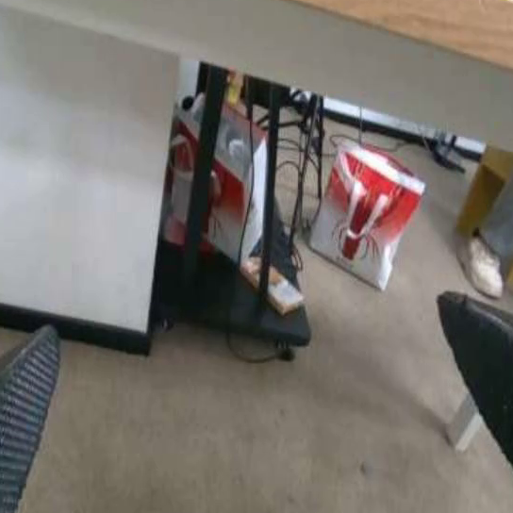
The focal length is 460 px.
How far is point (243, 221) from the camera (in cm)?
116.1
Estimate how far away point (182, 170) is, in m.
1.122
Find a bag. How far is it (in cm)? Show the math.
Position in the image: (372, 196)
Edge pixels: (323, 198), (404, 229)
Apparent size = √((404 - 323)² + (229 - 198)²) = 87 px
Physical size ≈ 27.4 cm
Distance = focal length · physical size / apparent size = 460 · 27.4 / 87 = 144.9 cm
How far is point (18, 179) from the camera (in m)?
0.916
